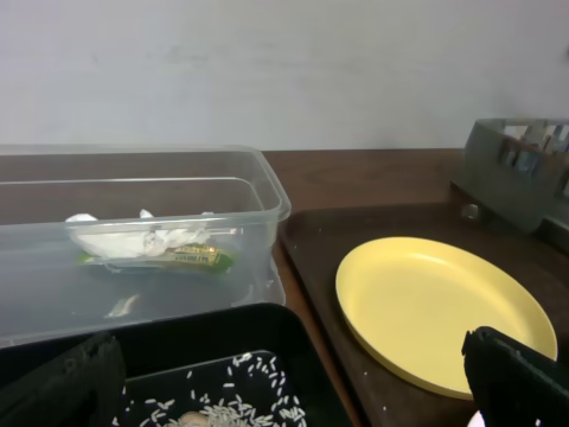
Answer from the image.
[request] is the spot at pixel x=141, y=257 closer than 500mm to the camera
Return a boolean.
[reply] true
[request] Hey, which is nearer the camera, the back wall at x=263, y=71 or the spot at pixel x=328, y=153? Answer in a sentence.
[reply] It looks like the back wall at x=263, y=71 is nearer.
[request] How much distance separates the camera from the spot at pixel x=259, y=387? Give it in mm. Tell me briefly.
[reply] Roughly 263mm.
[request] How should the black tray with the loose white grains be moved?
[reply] Keep it level and move slowly.
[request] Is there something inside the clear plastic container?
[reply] Yes, there is a crumpled white item and a green packet in it.
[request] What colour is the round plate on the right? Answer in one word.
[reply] Yellow
